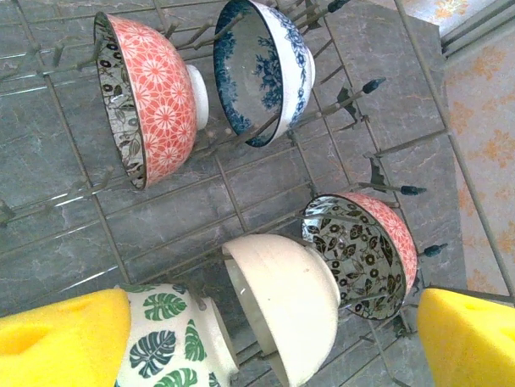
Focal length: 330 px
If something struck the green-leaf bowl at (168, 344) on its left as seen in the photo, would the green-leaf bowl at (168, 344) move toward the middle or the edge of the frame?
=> The middle
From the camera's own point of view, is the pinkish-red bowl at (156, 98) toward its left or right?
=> Left
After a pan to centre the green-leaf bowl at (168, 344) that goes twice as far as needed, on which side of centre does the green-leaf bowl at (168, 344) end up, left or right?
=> Right
